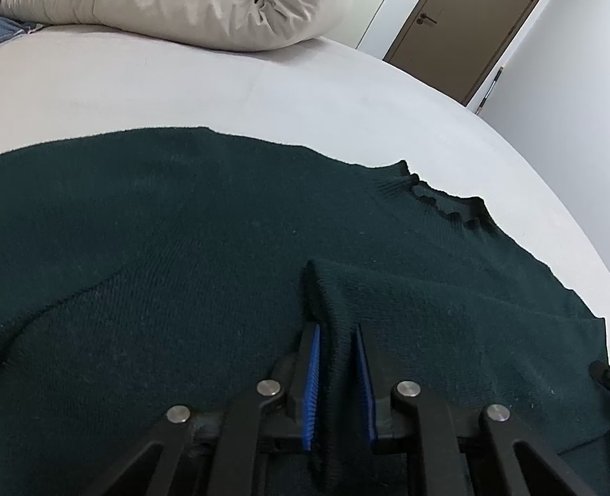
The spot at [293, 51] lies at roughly 47.6 cm from the camera.
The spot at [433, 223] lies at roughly 20.3 cm from the camera.
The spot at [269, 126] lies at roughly 23.9 cm from the camera.
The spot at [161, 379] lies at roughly 8.7 cm from the camera.
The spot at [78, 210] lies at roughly 11.0 cm from the camera.
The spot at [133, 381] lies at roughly 8.2 cm from the camera.
